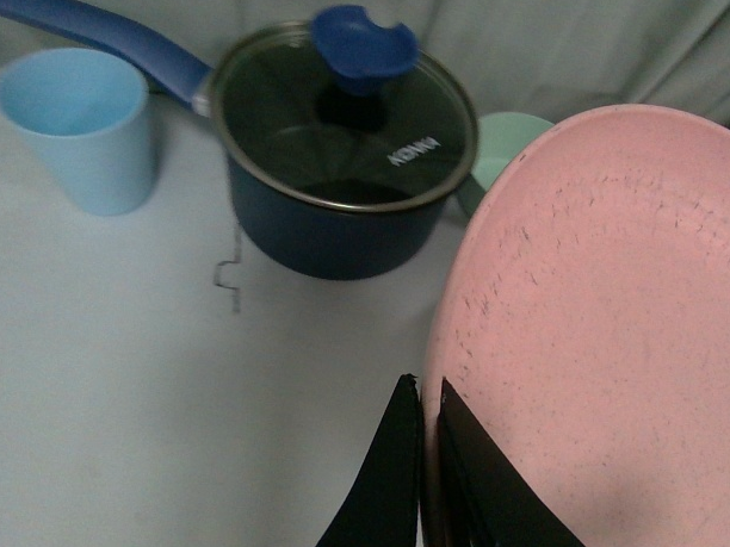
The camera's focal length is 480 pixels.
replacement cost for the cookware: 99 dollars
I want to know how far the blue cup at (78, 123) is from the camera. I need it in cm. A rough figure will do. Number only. 31
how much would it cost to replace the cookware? 99 dollars
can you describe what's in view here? a dark gripper is holding the edge of a speckled pink dish over a white surface. behind it there's a navy pot with a glass lid, a light blue cup and part of a pale green item. a pale curtain-like cloth hangs at the back.
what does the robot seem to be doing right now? it seems to be picking up or moving a pink dish by its rim.
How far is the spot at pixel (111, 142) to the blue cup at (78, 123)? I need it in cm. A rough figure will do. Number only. 6
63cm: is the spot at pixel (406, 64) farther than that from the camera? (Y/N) N.
